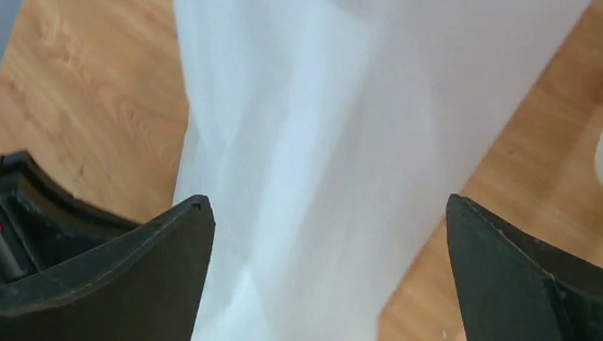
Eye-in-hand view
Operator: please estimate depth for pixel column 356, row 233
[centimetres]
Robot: 28.1 cm
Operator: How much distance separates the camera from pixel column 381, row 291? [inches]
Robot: 10.8 in
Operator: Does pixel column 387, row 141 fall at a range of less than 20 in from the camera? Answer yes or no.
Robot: yes
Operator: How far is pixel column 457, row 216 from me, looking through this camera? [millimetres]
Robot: 131 mm
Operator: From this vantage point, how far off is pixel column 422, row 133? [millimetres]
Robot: 257 mm
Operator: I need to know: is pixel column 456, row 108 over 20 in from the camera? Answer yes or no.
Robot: no
